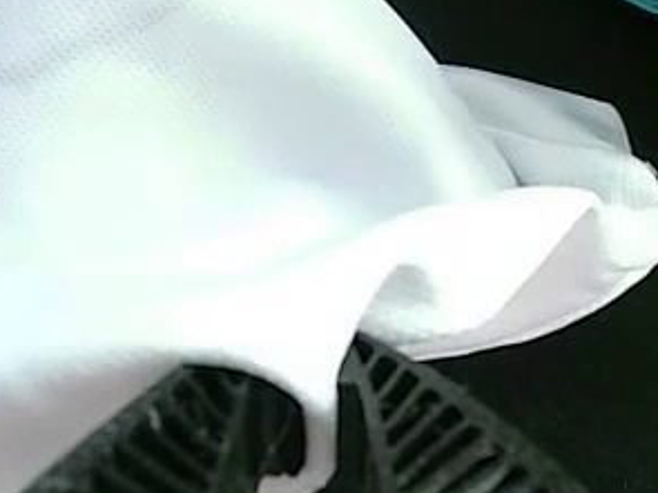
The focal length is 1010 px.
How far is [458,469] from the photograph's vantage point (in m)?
0.10

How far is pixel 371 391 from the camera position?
4.62 inches

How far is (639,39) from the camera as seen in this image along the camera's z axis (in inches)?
10.46

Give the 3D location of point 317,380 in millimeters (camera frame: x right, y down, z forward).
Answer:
(-1, 16, 124)

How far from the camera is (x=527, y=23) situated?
260 mm

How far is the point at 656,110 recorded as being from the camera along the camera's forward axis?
26.3 cm

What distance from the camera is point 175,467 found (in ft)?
0.34

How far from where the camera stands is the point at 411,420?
111mm

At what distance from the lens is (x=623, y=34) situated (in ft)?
0.87

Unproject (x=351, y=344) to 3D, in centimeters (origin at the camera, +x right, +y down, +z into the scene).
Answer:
(0.3, 1.3, 13.2)

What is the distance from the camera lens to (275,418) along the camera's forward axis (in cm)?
12.4

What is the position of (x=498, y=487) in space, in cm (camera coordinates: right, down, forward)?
(1.6, 2.3, 9.9)
